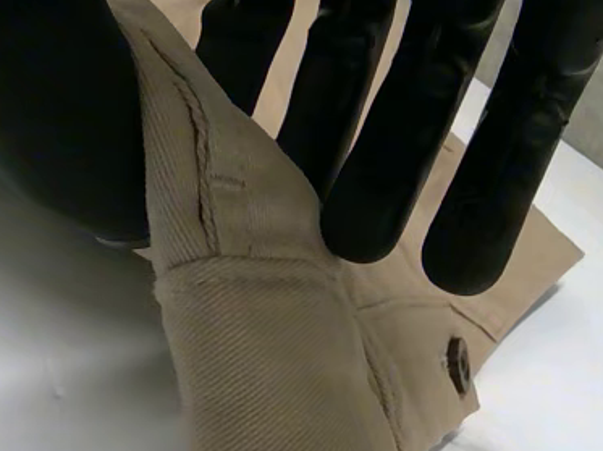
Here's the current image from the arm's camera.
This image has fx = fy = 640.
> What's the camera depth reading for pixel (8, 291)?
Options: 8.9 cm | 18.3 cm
18.3 cm
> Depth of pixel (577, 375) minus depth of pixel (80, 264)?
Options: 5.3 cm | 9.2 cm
9.2 cm
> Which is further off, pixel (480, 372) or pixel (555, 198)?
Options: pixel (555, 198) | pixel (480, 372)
pixel (555, 198)
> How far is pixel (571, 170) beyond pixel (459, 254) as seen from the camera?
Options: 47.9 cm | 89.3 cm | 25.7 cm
47.9 cm
